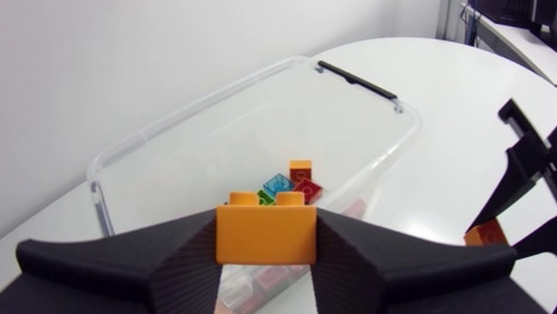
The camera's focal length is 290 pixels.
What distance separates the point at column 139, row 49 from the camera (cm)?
43.8 centimetres
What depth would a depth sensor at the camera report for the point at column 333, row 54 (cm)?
71.9 centimetres
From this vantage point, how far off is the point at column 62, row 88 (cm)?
37.3 centimetres
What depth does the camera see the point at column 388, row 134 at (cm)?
27.8 centimetres
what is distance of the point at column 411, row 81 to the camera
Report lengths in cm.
59.8 centimetres
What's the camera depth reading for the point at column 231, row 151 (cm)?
34.0 centimetres
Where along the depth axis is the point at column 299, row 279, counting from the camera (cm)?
32.2 centimetres
